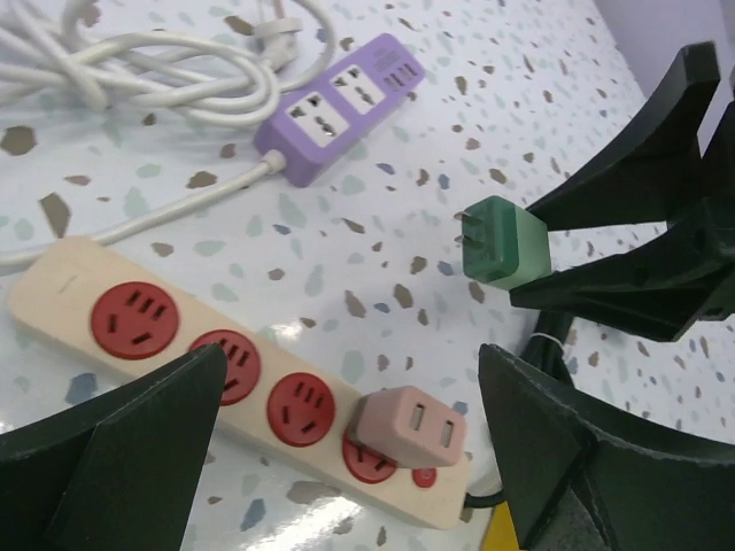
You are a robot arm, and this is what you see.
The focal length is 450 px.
<question>Would pushing the green plug toward the gripper mean moving it rightward in the camera's view?
[a] yes [b] no</question>
<answer>b</answer>
<question>Horizontally in the camera view, the space between the green plug and the purple power strip lies on which side of the purple power strip, left or right?
[a] right [b] left</question>
<answer>a</answer>
<question>If the purple power strip were moved to exactly where the green plug is, would it look smaller in the photo?
[a] yes [b] no</question>
<answer>b</answer>
<question>If a portrait-mode effect kept the foreground crisp and blurred the background, which of the purple power strip or the green plug would end up sharper?
[a] the green plug [b] the purple power strip</question>
<answer>a</answer>
<question>If paint floods the photo upward from the bottom, does the purple power strip stay clear of it longer than the green plug?
[a] yes [b] no</question>
<answer>a</answer>
